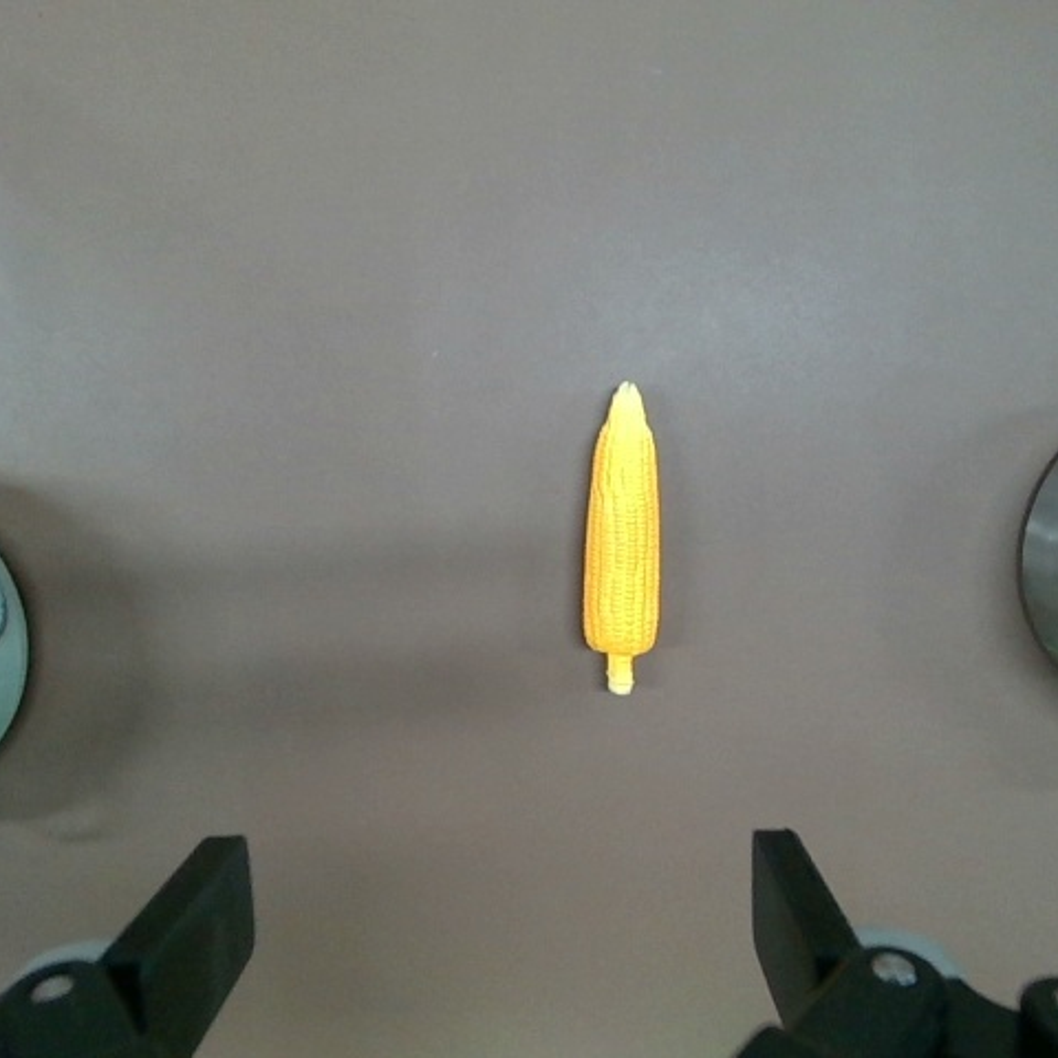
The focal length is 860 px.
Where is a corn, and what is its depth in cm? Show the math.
Location: (622, 530)
Edges: (621, 384), (621, 693)
Size in the image = 693 - 384 = 309 px
Real size ~ 21.0 cm
Distance from the camera = focal length * real size / size in the image = 860 * 21.0 / 309 = 58.4 cm
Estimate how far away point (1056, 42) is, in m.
0.539
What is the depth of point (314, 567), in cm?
59.7
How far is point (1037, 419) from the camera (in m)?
0.572
